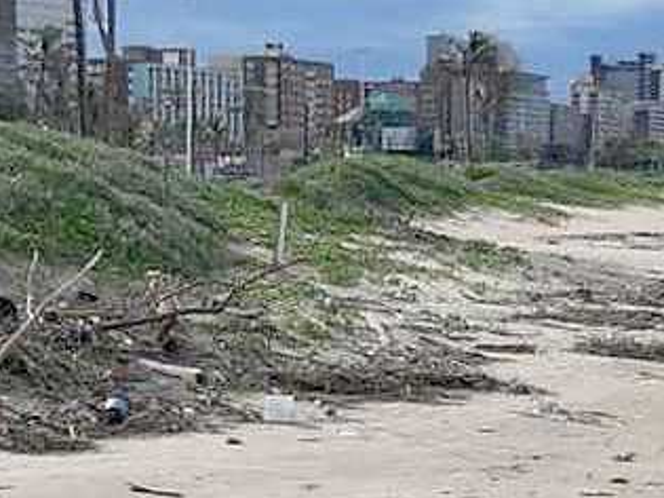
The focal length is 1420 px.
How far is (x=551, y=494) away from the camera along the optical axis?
7854 millimetres

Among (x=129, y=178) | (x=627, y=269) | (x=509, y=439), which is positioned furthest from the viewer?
(x=627, y=269)

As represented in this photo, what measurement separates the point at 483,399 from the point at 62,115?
56543 millimetres

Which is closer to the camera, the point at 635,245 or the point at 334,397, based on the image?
the point at 334,397

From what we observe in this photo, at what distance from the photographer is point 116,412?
963 centimetres

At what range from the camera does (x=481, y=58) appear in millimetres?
77644

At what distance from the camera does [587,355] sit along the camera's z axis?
46.8ft

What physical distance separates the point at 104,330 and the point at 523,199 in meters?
40.7

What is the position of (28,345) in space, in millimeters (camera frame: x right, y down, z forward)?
(-2169, 689, 10453)

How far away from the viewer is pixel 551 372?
12975mm

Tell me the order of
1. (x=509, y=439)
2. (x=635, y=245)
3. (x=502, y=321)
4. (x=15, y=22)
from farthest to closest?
(x=15, y=22) → (x=635, y=245) → (x=502, y=321) → (x=509, y=439)

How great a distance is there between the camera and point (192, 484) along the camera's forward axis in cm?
798

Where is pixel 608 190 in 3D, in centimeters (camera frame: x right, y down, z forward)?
(1345, -282, 6820)

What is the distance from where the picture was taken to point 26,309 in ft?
35.8

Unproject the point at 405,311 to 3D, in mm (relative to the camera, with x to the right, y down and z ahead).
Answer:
(874, 734, 16720)

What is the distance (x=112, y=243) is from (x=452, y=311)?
13.8 feet

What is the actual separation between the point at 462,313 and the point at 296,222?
8.50m

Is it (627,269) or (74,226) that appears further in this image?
(627,269)

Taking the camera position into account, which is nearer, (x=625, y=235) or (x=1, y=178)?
(x=1, y=178)

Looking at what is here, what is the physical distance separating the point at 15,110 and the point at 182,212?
153 feet

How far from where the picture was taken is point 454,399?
11.2 metres

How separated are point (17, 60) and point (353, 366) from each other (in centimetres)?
7246

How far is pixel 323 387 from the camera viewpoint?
447 inches
